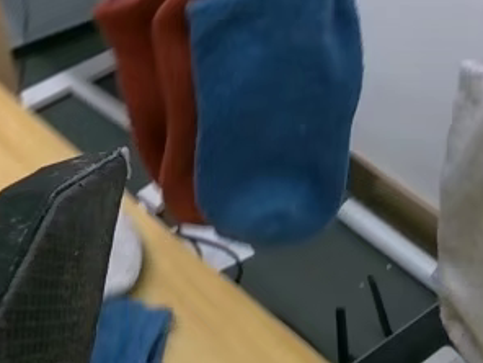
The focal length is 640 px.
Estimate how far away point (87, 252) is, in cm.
8.6
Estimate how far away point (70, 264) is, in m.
0.079
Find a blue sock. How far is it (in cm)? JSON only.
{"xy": [274, 40], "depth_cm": 32.2}
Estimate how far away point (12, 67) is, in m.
0.611
